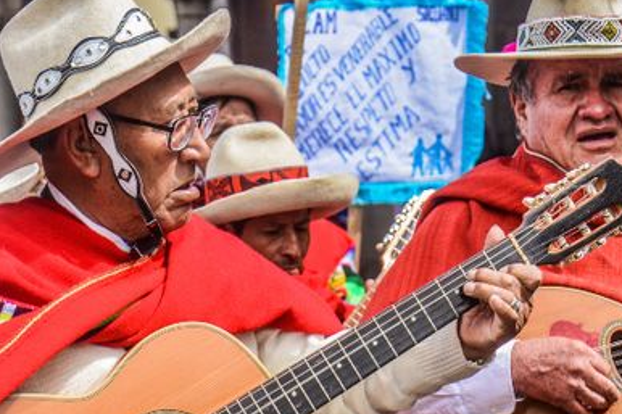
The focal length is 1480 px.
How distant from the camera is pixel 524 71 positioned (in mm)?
3777

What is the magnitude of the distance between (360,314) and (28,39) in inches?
41.8

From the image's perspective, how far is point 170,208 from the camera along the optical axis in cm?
292

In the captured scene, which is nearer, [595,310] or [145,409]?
[145,409]

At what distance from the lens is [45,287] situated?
2.88 metres

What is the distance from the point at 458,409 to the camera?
3.24 metres

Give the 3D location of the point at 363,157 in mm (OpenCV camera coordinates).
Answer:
(215, -204, 6077)

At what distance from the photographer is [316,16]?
19.9 feet

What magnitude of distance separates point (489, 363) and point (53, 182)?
0.96 m

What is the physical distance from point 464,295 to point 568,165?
0.82 meters

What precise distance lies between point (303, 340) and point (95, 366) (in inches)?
17.5

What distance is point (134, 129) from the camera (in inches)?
115

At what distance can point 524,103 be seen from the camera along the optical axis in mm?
3773

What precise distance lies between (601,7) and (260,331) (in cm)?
128

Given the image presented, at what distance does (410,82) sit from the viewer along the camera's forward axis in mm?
6064

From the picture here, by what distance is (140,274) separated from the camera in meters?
2.92

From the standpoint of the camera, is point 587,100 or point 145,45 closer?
point 145,45

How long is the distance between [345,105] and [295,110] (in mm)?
822

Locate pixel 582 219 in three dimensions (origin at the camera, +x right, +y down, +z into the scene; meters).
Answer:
(0.53, 0.03, 2.91)

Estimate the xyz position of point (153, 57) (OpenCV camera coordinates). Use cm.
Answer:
(-30, -29, 287)

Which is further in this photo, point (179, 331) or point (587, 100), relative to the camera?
point (587, 100)
